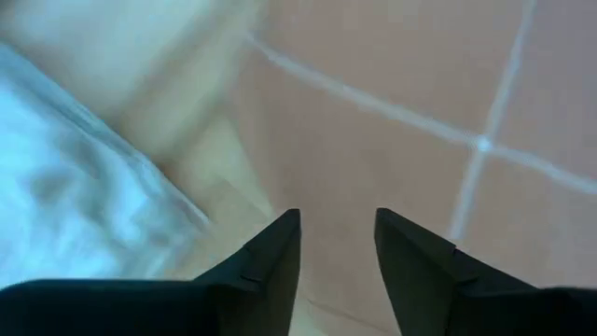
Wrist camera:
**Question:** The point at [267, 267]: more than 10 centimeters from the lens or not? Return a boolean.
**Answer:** false

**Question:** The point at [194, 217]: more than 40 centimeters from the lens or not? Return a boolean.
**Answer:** false

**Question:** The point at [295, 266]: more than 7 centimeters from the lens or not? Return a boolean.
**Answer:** true

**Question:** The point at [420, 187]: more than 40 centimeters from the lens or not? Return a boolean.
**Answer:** false

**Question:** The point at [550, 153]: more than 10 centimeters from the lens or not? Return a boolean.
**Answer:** true

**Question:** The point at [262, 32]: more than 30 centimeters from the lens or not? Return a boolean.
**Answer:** false

